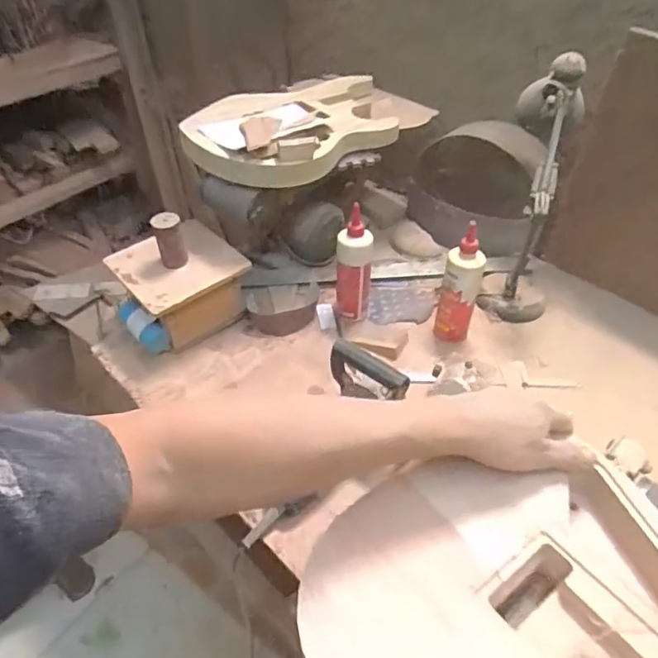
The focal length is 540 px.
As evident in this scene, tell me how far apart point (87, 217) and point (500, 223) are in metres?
1.42

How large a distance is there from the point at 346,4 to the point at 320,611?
1396 millimetres

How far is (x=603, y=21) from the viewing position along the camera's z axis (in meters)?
0.98

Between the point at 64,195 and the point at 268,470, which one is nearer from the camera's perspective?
the point at 268,470

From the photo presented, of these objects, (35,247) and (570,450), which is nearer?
(570,450)

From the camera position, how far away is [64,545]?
10.43 inches

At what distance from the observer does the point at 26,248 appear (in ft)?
5.63

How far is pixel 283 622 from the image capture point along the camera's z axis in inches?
51.68

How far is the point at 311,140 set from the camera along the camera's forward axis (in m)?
0.91

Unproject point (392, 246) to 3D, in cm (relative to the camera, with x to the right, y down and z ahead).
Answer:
(14.5, -18.9, 124.0)

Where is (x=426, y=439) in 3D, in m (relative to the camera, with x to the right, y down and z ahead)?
(0.073, 0.082, 0.400)

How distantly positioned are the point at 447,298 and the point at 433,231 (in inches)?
14.36

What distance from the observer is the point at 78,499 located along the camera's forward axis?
269 mm

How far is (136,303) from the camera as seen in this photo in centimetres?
94.5

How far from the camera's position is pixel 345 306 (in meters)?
1.19

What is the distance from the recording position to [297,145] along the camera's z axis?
899 mm

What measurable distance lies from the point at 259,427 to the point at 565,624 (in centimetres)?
26.7

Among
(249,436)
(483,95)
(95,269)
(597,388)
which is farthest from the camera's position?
(95,269)

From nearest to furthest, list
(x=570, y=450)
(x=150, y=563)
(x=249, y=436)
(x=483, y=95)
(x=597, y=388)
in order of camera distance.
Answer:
(x=249, y=436), (x=570, y=450), (x=597, y=388), (x=483, y=95), (x=150, y=563)

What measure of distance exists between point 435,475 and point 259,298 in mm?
714

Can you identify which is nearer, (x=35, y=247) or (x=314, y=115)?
(x=314, y=115)

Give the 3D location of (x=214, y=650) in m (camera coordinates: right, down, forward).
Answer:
(-0.281, 0.788, 1.325)

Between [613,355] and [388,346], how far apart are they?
42.8 cm
